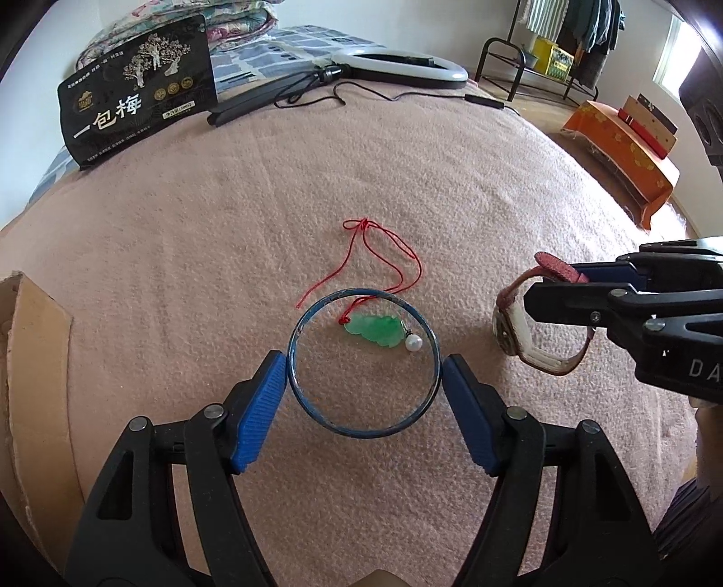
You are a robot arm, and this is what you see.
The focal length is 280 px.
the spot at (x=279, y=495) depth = 9.9 centimeters
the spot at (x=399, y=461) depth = 11.2 centimeters
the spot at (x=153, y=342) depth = 13.0 centimeters
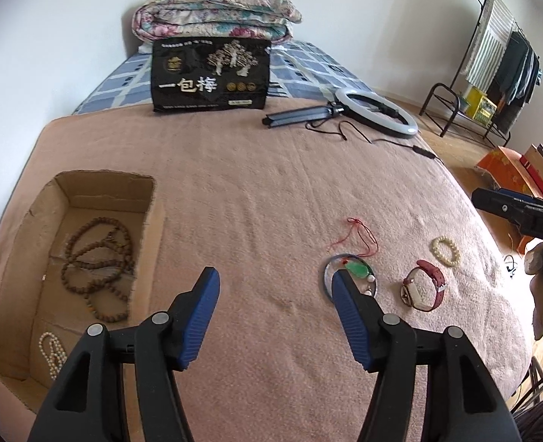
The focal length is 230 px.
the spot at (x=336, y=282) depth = 10.5 centimeters
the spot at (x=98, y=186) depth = 22.2 centimeters
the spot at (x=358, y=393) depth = 17.6 centimeters
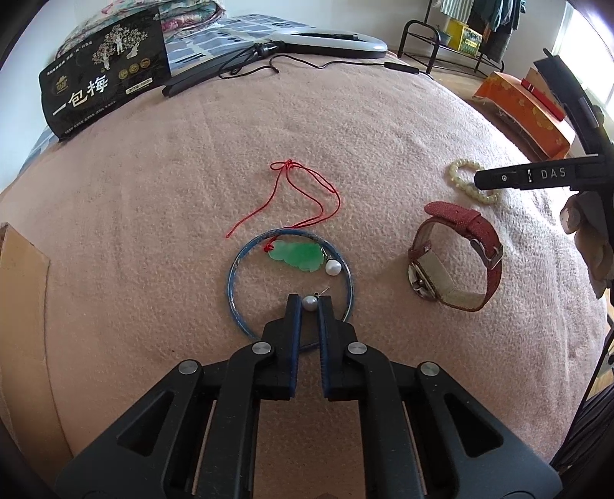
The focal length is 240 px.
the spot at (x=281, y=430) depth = 9.0 centimeters
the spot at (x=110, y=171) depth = 16.9 centimeters
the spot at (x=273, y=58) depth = 29.7 centimeters
